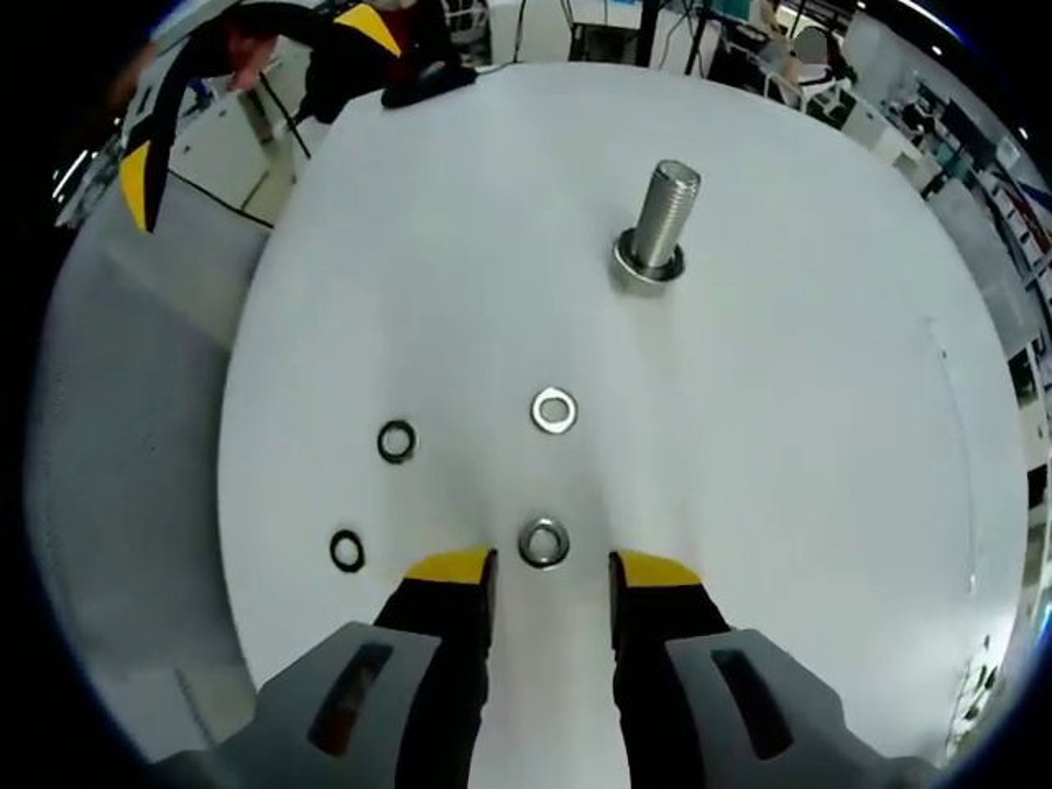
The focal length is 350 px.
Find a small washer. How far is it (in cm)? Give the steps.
Position in the image: (553, 395)
Endpoints: (537, 394), (570, 427)
Span in pixels = sqrt((570 - 537)^2 + (427 - 394)^2) = 47 px
Real span ≈ 1.9 cm
Depth = focal length * real span / span in pixels = 350 * 1.9 / 47 = 14.1 cm
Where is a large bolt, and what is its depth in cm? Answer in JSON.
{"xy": [648, 253], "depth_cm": 13.8}
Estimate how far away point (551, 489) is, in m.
0.129
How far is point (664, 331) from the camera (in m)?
0.152
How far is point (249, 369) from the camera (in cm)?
14.8
